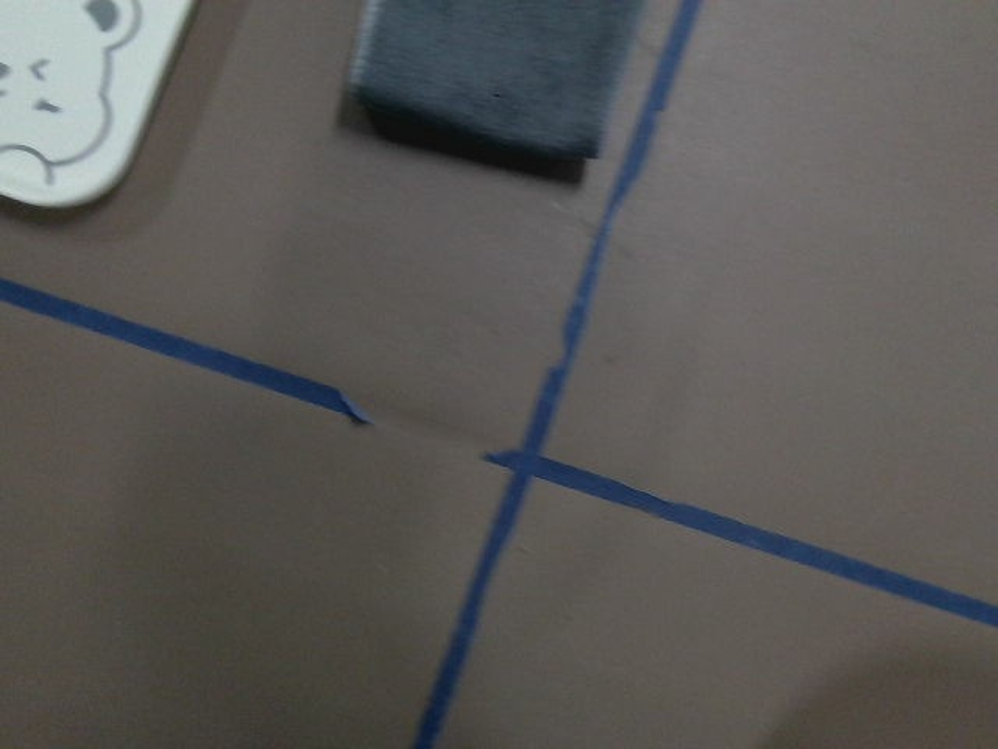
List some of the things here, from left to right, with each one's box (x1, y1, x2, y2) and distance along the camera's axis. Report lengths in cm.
1. white bear tray: [0, 0, 195, 206]; 32.6 cm
2. blue tape: [0, 278, 370, 424]; 32.2 cm
3. dark gray felt eraser: [351, 0, 641, 159]; 32.5 cm
4. blue tape: [413, 0, 700, 749]; 32.2 cm
5. blue tape: [487, 453, 998, 627]; 33.2 cm

